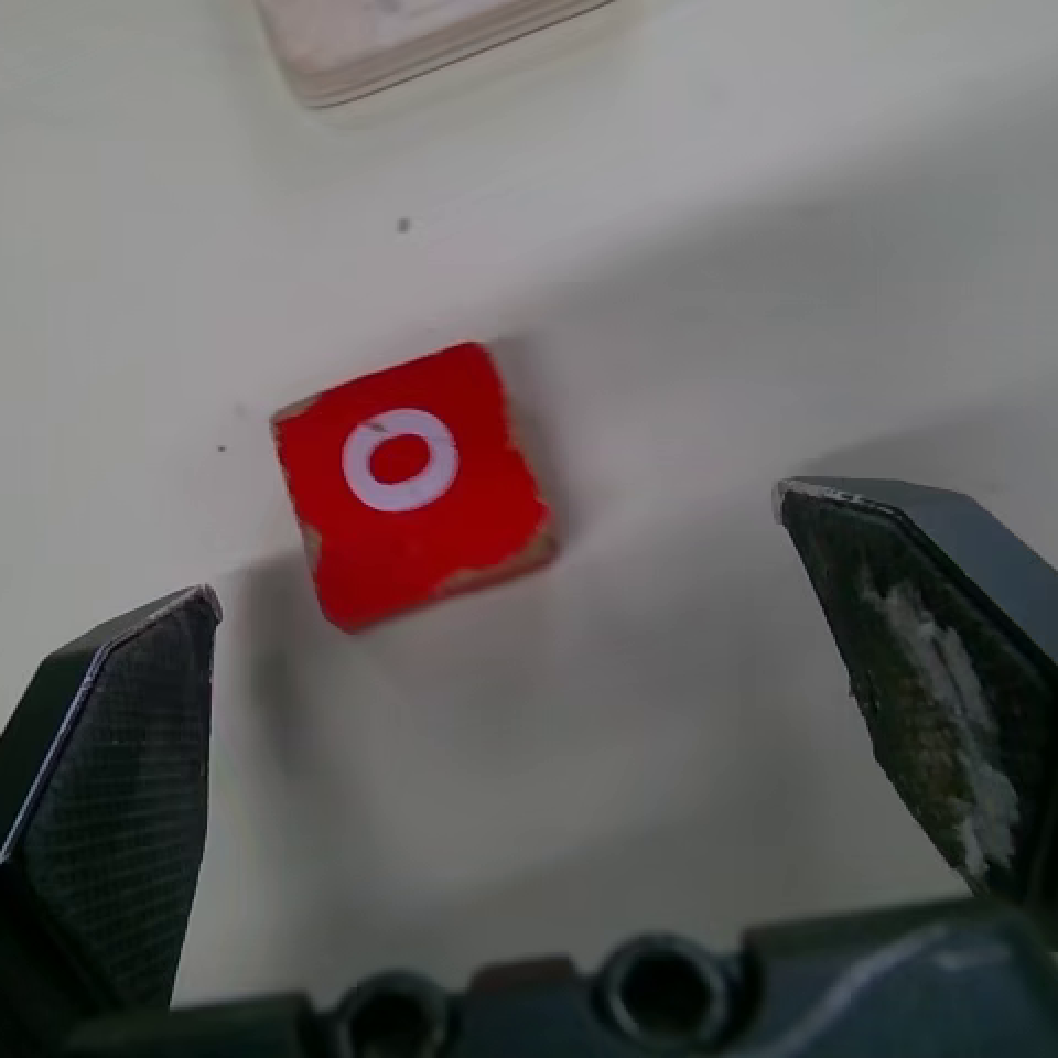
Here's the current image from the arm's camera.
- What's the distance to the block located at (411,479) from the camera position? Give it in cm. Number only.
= 10.8
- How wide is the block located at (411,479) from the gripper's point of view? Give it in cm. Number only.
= 2.9
